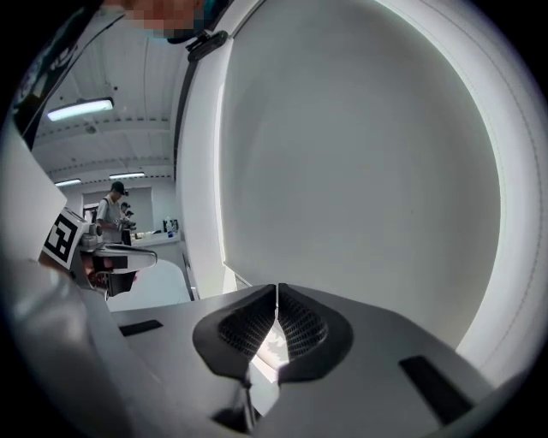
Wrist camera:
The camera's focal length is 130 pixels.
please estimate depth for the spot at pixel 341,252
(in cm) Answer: Looks like 21.4 cm.
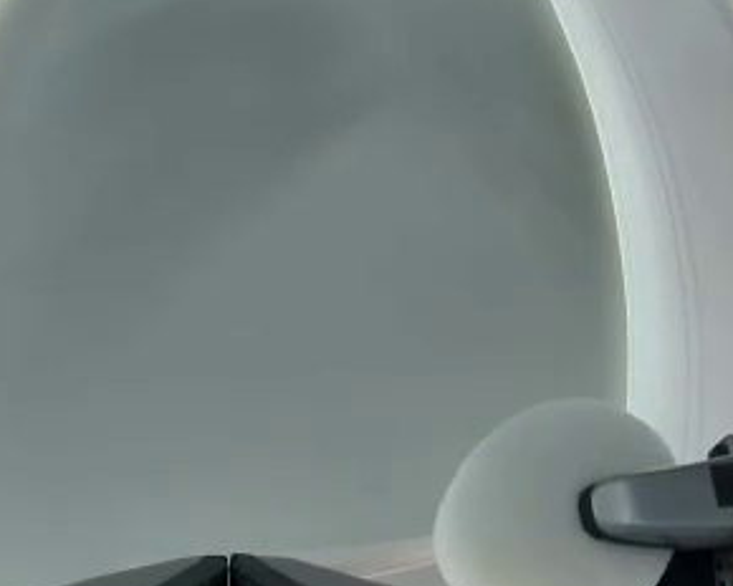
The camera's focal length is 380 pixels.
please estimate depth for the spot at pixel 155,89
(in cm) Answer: Looks like 32.4 cm.
